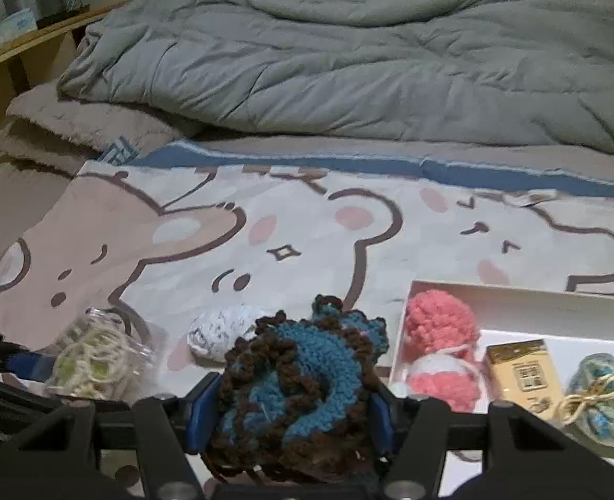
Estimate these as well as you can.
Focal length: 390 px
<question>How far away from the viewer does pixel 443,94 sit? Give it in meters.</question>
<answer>0.605 meters.</answer>
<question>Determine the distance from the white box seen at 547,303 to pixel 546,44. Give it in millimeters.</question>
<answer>717 millimeters.</answer>
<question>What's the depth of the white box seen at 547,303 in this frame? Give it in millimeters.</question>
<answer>278 millimeters.</answer>
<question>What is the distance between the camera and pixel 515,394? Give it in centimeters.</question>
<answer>23.0 centimeters.</answer>
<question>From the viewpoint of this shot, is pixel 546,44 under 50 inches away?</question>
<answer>Yes.</answer>
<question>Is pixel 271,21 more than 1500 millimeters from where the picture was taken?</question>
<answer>No.</answer>
